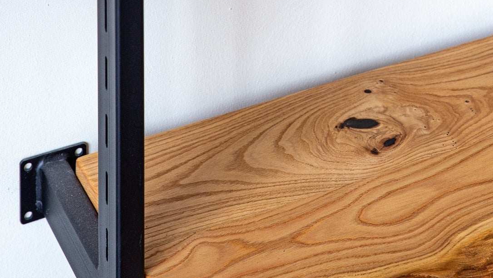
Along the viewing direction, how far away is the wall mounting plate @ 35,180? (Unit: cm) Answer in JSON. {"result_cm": 146.6}
